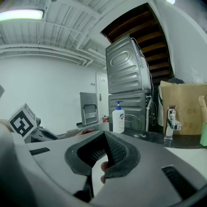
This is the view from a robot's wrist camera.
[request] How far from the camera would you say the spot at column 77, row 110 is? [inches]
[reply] 78.1 in
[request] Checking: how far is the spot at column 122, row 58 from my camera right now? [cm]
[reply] 66.2 cm
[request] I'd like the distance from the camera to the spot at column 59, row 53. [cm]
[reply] 121.6 cm
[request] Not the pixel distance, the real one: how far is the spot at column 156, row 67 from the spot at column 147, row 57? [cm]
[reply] 37.7 cm
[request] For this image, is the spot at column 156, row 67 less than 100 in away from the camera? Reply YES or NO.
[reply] YES
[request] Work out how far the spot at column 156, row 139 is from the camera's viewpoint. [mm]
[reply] 229 mm
